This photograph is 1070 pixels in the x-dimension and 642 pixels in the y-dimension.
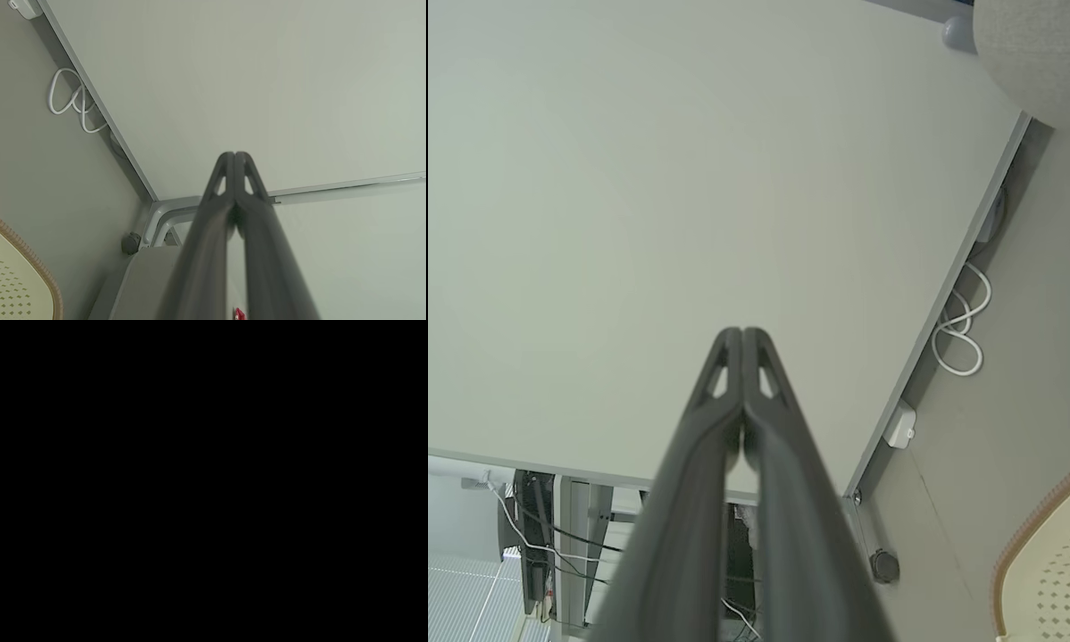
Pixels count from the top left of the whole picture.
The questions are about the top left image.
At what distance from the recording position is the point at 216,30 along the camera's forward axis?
1.940 ft

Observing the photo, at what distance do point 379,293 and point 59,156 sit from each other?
4.704ft

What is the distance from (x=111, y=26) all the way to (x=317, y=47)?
0.48 meters

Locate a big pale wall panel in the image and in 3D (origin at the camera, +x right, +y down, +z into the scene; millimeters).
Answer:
(301, 62), at (216, -237, 610)

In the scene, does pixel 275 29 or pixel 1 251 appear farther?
pixel 275 29

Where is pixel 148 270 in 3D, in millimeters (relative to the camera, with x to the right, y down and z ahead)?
(-153, 268, 680)

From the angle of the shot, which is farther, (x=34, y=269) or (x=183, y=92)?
(x=183, y=92)

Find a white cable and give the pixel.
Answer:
(69, 99)

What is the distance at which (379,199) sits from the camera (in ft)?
2.78

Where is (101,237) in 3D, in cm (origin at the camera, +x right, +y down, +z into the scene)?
(-31.2, 21.8, 80.0)

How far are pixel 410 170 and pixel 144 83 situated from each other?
83.2 cm

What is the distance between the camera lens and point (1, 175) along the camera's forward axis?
557 millimetres

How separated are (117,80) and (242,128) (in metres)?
0.35

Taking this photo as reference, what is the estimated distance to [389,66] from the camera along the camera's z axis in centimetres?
58.4

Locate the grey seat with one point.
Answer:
[133,296]

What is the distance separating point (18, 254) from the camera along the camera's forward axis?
41.7 centimetres

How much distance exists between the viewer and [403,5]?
49.9cm

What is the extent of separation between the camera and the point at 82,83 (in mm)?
782

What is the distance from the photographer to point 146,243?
0.91 meters

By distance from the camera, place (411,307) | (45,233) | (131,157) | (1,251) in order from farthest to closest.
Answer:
(411,307)
(131,157)
(45,233)
(1,251)
